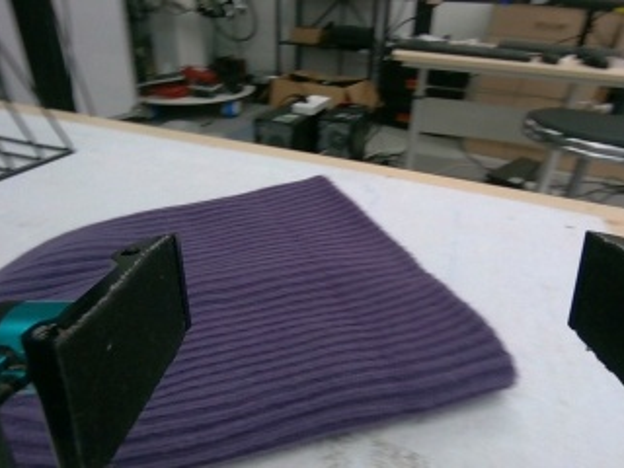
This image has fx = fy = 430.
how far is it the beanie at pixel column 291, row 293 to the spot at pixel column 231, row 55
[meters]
3.497
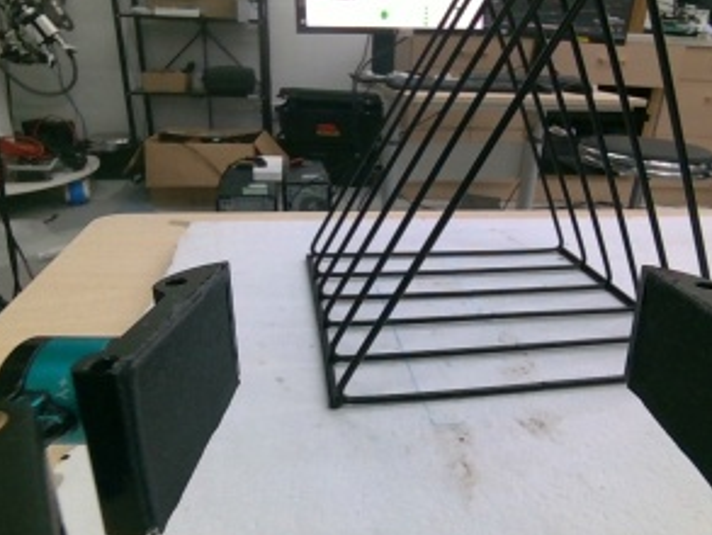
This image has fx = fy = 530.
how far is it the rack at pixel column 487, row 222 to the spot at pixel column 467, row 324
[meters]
0.181
